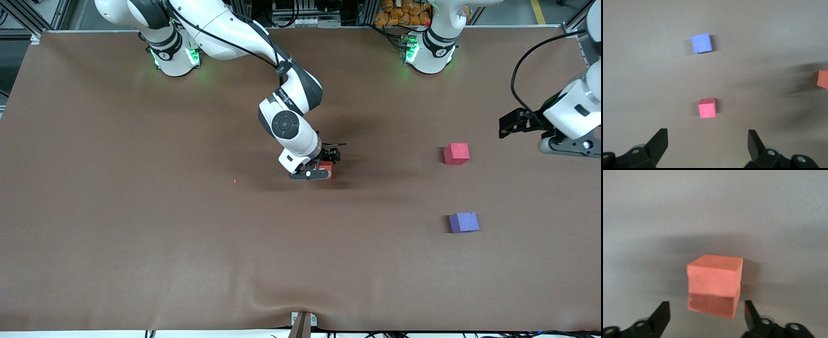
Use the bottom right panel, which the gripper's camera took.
**For the orange block near 713,286, what's the left/right correction for the gripper (cm)?**
right 0.8

**which way in the cam pic up or down so the jaws face the orange block near 713,286**
up

